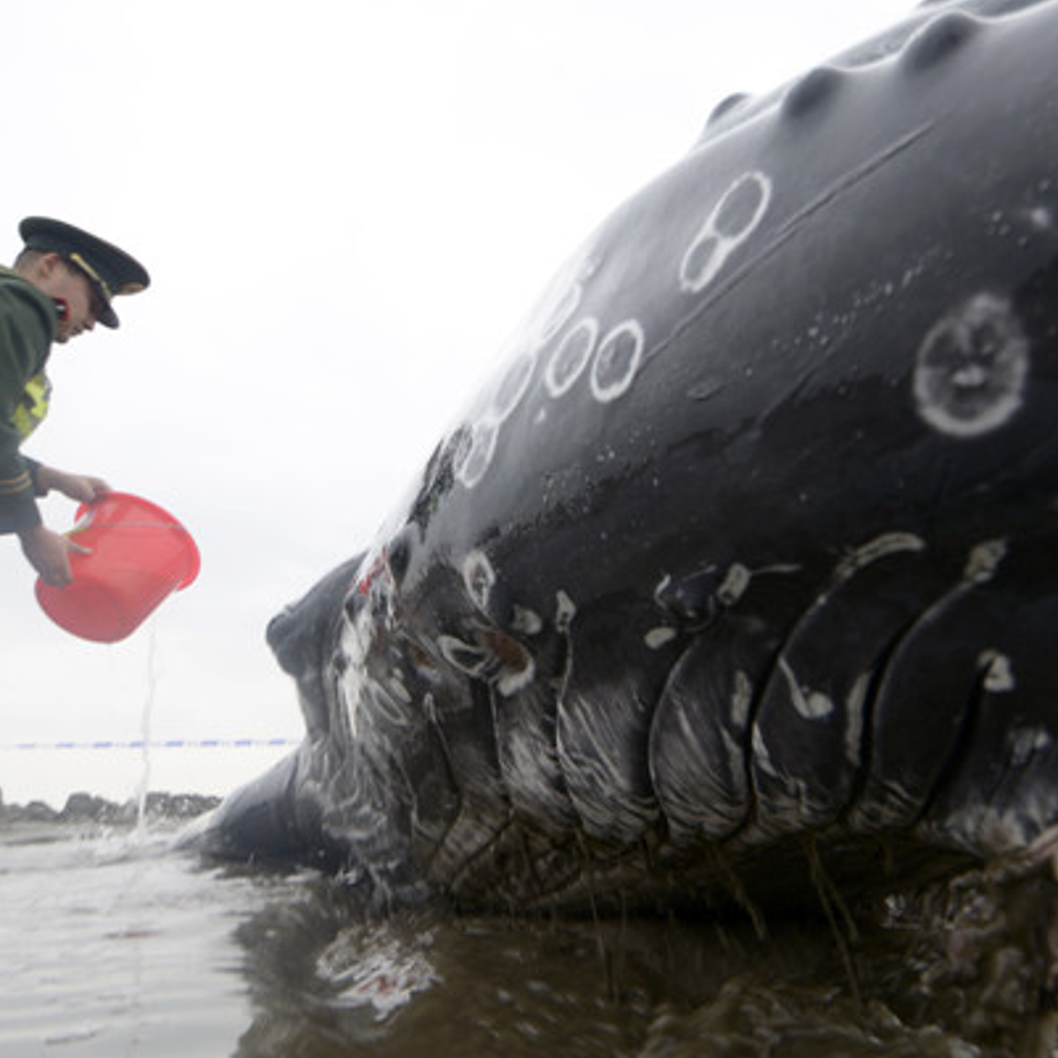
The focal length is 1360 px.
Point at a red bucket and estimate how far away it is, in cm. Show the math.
Position in the image: (120, 568)
Edge pixels: (64, 626), (167, 515)
Apparent span = √((167 - 64)² + (626 - 515)²) = 151 px
True span ≈ 35.5 cm
Depth = focal length · true span / apparent span = 1360 · 35.5 / 151 = 319.7 cm
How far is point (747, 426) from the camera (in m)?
1.294
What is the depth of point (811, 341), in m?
1.261
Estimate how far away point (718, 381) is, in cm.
130.8
